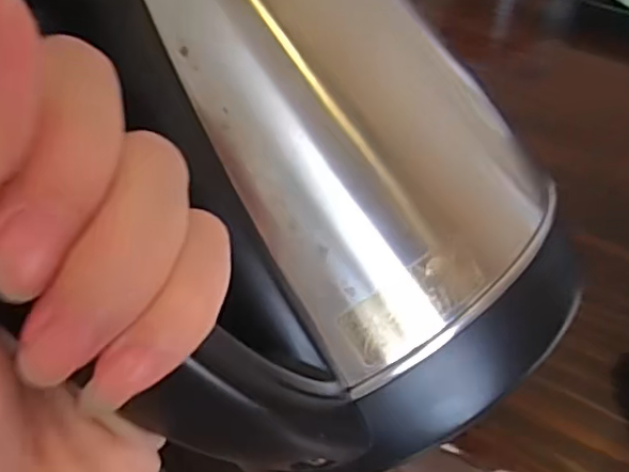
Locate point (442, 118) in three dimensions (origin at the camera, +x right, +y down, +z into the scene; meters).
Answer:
(0.039, -0.035, 0.202)

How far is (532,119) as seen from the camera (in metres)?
0.609

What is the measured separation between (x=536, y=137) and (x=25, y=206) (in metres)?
0.569

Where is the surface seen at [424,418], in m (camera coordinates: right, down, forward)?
(0.030, 0.050, 0.175)

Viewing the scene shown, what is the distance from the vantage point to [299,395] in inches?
6.61

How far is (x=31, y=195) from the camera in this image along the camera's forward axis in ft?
0.344

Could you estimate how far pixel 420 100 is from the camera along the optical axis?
20.3 cm

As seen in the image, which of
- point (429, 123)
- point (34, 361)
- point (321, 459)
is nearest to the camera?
point (34, 361)

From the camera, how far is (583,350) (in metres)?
0.348

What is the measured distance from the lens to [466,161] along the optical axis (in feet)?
0.649

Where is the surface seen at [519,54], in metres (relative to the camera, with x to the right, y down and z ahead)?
(0.189, -0.164, 0.612)

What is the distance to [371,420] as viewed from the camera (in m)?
0.173

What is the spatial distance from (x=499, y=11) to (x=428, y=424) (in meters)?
0.513

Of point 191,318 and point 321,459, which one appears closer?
point 191,318

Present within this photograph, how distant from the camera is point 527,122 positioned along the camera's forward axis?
613 millimetres

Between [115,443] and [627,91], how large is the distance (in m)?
0.528

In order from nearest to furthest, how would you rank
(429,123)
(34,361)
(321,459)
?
1. (34,361)
2. (321,459)
3. (429,123)

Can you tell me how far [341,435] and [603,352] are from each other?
0.744ft

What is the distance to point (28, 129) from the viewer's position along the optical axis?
0.101 m

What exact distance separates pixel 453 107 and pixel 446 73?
12 mm
